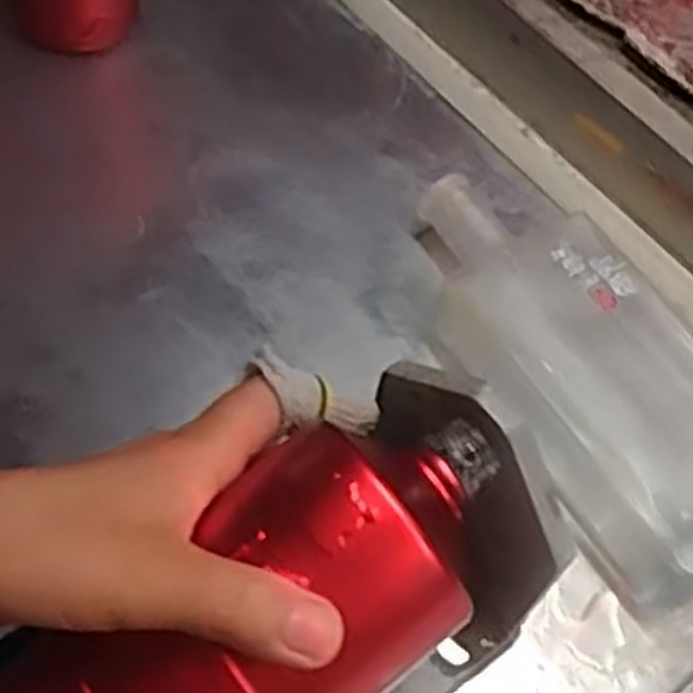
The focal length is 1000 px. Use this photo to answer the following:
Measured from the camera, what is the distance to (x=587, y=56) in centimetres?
57.7

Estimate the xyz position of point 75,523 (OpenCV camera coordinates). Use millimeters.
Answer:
(-77, 49, 288)

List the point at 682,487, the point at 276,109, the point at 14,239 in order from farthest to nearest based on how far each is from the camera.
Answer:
the point at 276,109
the point at 14,239
the point at 682,487

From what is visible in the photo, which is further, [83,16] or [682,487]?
[83,16]

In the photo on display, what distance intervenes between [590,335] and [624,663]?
14.5 centimetres

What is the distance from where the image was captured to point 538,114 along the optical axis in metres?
0.654

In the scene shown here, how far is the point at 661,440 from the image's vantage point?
448 millimetres

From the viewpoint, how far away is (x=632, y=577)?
1.487 ft

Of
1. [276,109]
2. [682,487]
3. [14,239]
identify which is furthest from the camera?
[276,109]

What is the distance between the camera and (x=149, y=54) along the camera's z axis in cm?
60.4

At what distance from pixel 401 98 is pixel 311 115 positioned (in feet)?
0.189

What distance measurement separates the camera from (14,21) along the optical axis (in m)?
0.584

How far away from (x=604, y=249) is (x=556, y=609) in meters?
0.171

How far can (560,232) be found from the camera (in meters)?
0.490

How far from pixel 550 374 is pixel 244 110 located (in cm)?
24.8

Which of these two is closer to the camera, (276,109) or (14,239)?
(14,239)

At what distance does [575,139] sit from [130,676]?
1.456 feet

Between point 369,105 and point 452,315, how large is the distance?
0.577ft

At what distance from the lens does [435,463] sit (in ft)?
1.120

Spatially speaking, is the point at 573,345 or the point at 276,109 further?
the point at 276,109

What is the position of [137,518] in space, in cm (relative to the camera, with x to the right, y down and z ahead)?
(-6.1, 4.9, 29.7)

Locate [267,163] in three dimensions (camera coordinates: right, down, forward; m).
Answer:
(-0.044, -0.104, 0.560)

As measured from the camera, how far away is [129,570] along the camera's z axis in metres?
0.284
